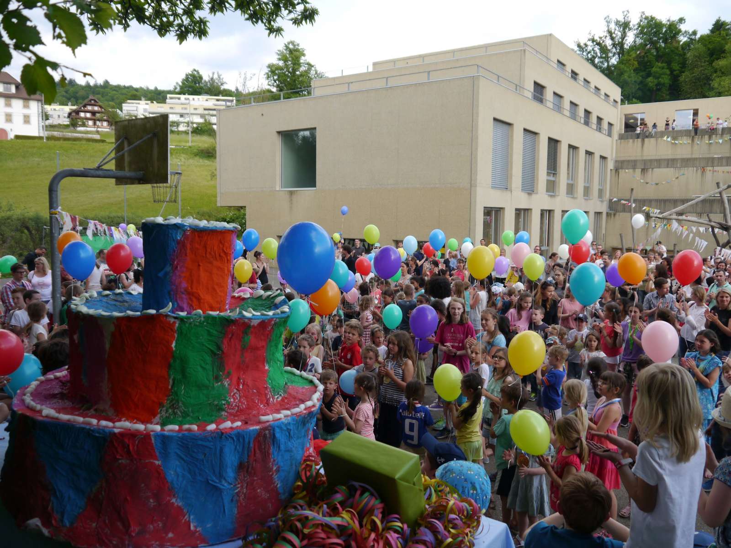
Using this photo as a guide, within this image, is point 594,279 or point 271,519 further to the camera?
point 594,279

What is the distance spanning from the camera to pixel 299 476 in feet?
10.2

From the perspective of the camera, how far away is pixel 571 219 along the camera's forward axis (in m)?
9.18

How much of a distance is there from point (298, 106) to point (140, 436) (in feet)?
65.0

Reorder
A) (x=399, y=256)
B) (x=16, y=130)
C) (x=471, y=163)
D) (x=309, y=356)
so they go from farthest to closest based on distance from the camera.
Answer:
(x=16, y=130) > (x=471, y=163) > (x=399, y=256) > (x=309, y=356)

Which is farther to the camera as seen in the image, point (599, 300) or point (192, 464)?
point (599, 300)

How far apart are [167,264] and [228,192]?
21572 mm

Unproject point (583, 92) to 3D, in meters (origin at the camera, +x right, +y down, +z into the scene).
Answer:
(11.13, -9.27, 27.53)

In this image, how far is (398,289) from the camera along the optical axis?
1070 cm

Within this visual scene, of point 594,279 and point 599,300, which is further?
point 599,300

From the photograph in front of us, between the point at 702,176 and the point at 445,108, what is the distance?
63.0ft

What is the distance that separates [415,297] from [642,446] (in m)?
6.37

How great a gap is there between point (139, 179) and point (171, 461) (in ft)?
28.2

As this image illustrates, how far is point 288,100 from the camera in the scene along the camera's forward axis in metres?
21.3

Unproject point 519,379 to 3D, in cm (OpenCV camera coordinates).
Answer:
(152, 104, 532)

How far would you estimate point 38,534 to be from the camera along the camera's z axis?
2.80m

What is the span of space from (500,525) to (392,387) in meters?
2.51

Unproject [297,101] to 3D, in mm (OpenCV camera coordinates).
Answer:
(-2645, -6741, 20984)

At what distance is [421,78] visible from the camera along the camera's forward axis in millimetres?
23484

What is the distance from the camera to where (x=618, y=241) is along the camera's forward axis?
30.2 metres

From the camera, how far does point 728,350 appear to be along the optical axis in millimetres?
7262

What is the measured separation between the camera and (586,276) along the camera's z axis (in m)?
6.82

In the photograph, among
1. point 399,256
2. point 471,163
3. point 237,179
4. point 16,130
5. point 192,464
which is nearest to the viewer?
point 192,464
